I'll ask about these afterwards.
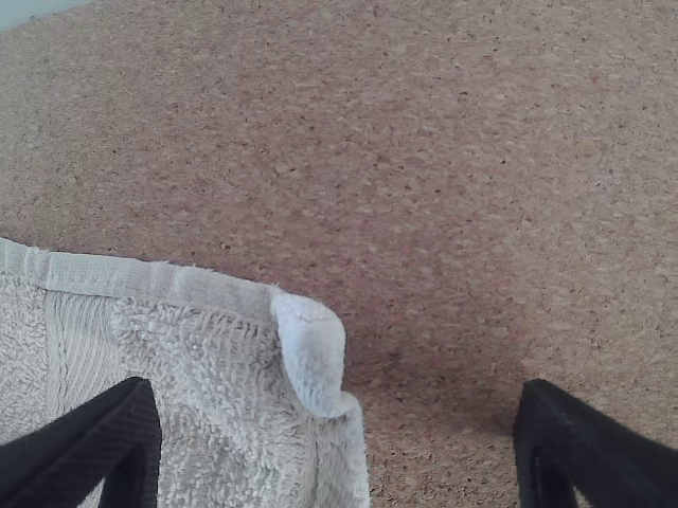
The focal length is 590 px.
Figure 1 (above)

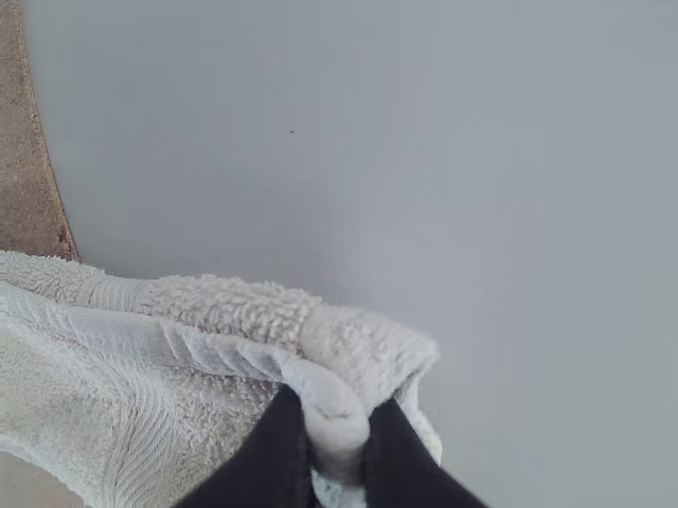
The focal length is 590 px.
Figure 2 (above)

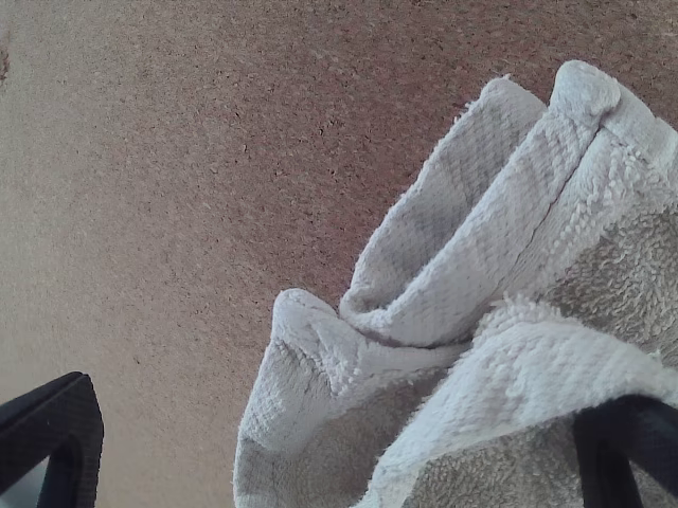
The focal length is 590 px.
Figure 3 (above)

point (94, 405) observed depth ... 10 centimetres
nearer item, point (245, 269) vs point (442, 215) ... Point (442, 215)
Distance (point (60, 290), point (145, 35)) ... 12 centimetres
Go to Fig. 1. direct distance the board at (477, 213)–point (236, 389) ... 6 centimetres
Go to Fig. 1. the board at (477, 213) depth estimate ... 11 centimetres
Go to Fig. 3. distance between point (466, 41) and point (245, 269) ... 10 centimetres
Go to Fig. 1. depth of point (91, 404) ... 8 centimetres
